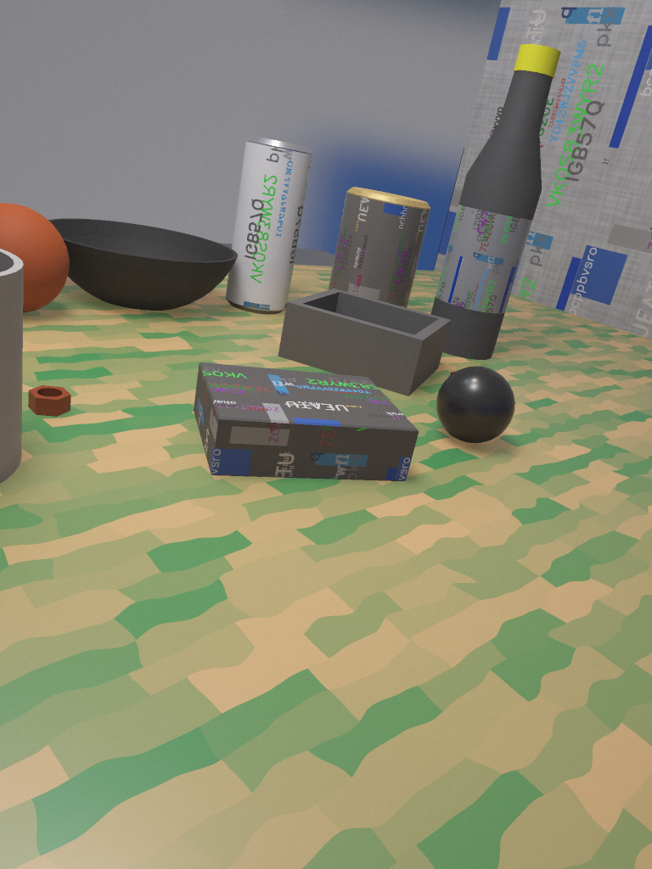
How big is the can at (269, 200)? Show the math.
Actual size ≈ 13.2 cm
Edges: (251, 311), (280, 141)
Size in pixels = √((280 − 251)² + (311 − 141)²) = 172 px
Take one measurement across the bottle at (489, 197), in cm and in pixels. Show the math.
Actual size ≈ 5.8 cm
Edges: (462, 190), (535, 211)
Size in pixels = √((535 − 462)² + (211 − 190)²) = 76 px
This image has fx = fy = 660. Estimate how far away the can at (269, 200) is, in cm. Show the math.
Depth = focal length × actual size ÷ size in pixels = 660 × 13.2 ÷ 172 = 50.7 cm
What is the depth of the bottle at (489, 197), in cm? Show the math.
Depth = focal length × actual size ÷ size in pixels = 660 × 5.8 ÷ 76 = 50.4 cm
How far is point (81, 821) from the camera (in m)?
0.136
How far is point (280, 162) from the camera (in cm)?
50.5
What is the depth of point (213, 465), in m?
0.279
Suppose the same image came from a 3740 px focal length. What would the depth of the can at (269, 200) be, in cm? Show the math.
Depth = focal length × actual size ÷ size in pixels = 3740 × 13.2 ÷ 172 = 287.0 cm
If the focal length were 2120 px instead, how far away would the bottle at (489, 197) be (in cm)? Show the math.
Depth = focal length × actual size ÷ size in pixels = 2120 × 5.8 ÷ 76 = 161.8 cm
